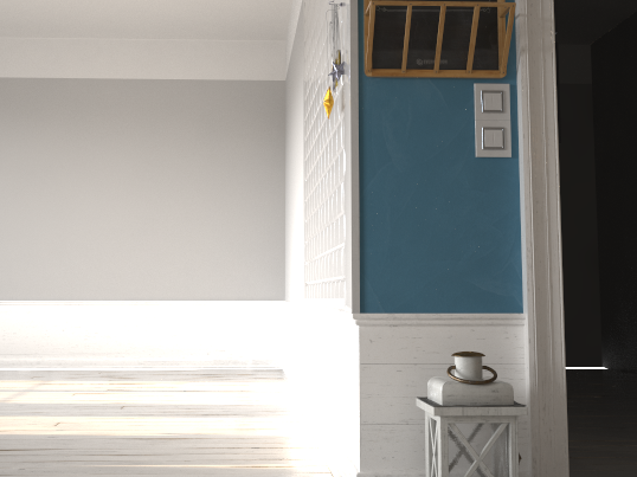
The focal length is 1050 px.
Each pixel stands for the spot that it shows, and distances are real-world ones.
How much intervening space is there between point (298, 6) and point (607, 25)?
3.21 m

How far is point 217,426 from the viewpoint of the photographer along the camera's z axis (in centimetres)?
532

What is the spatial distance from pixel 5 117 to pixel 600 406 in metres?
5.86

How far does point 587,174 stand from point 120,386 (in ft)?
15.8

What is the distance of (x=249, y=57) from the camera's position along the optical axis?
9.63m

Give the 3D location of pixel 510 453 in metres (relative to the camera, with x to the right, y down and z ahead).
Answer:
(0.58, 0.65, 3.24)

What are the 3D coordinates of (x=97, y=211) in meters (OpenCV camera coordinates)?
(-2.00, -0.25, 9.45)

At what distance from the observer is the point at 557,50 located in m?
3.65

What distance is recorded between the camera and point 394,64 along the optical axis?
11.8ft

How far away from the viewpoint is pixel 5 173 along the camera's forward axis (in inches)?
370

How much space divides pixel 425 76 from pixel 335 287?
3.18 ft

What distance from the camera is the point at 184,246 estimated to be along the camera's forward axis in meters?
9.49

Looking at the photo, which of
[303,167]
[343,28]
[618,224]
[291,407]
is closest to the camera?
[343,28]

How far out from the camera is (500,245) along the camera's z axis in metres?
3.60

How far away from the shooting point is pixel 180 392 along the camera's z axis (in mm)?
7132

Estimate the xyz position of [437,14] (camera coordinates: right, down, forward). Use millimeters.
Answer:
(416, -781, 3620)

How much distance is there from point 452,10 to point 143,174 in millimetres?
6230

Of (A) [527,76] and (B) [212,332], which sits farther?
(B) [212,332]

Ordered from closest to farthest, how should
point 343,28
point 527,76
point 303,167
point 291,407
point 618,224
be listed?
1. point 527,76
2. point 343,28
3. point 291,407
4. point 303,167
5. point 618,224

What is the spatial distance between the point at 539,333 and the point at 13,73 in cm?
711

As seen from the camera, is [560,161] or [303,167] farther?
[560,161]

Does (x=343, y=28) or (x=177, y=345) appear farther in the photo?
(x=177, y=345)

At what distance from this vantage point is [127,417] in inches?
225
